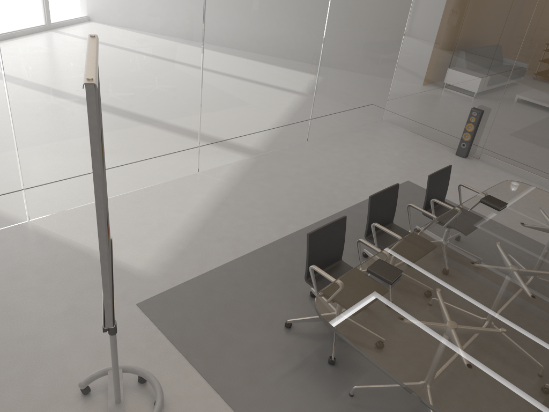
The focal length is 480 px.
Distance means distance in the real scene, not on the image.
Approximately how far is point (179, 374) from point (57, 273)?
141 cm

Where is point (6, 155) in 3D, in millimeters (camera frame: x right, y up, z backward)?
(-2219, 419, -3933)

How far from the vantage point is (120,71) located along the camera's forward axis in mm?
4303

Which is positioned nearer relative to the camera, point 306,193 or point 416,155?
point 306,193

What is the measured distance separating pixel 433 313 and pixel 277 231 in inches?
82.9

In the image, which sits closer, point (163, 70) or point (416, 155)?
point (163, 70)

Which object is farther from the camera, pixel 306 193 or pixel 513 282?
pixel 306 193

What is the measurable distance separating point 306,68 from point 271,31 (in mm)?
848

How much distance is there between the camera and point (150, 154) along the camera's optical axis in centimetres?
495

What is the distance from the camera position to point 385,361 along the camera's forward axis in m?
2.46

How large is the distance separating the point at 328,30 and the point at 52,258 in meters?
4.20

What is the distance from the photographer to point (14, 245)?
13.2 ft

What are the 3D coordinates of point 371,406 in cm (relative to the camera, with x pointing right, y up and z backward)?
(63, -129, -306)

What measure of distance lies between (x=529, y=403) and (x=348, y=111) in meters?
5.33

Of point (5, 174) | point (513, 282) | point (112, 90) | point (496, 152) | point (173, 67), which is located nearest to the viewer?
point (513, 282)

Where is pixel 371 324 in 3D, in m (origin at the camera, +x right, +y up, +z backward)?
(0.55, -0.67, -2.67)

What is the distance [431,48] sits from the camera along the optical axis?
274 inches

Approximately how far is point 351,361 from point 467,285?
3.14ft

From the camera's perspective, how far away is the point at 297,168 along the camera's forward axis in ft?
19.5

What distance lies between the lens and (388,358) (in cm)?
248

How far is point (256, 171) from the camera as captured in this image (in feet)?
18.8

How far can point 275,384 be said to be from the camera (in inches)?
123

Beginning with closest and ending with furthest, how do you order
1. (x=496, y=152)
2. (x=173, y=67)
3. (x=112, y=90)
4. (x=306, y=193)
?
(x=112, y=90)
(x=173, y=67)
(x=306, y=193)
(x=496, y=152)
